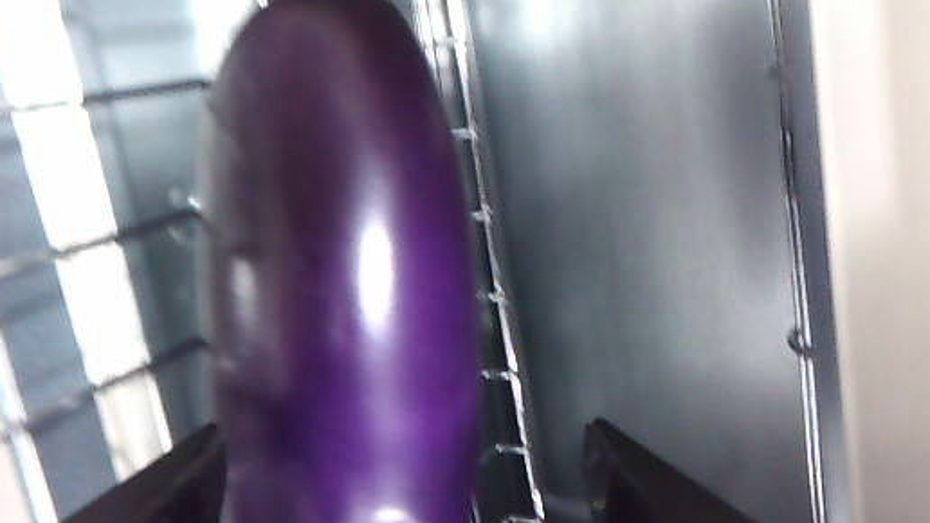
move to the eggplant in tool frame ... 0.009 m left / 0.021 m up / 0.006 m back
